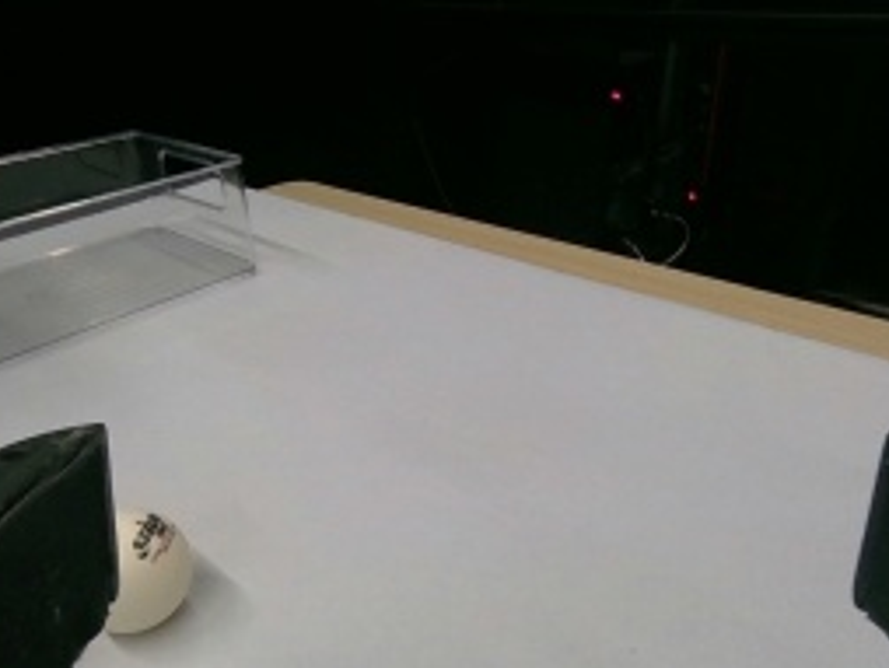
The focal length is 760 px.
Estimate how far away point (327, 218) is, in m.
0.62
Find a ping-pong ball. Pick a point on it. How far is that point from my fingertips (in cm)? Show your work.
Where the fingertips would meet: pixel (468, 435), depth ≈ 11.2 cm
Ping-pong ball: pixel (155, 554), depth ≈ 23.6 cm
Ahead = object depth - fingertip depth = 23.6 - 11.2 = 12.4 cm
Right of the fingertips ≈ -8.7 cm
Down from the fingertips ≈ 4.4 cm
Total distance = √(ahead² + right² + down²) = √(12.4² + (-8.7)² + 4.4²) = 15.8 cm
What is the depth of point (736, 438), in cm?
32.8
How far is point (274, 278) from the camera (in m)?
0.52
